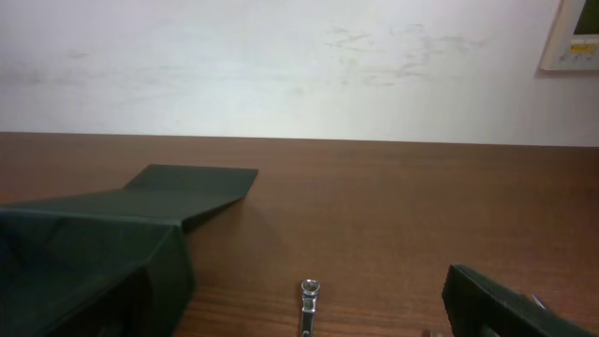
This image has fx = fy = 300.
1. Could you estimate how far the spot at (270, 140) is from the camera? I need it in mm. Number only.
642
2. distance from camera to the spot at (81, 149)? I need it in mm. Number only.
628
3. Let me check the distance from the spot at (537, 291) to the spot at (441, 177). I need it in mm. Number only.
223
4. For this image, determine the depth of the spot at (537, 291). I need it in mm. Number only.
291
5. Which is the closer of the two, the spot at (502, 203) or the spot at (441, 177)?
spot at (502, 203)
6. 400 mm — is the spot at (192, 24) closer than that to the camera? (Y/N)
N
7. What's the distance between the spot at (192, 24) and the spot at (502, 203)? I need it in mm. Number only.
595
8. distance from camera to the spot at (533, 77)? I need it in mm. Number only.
529
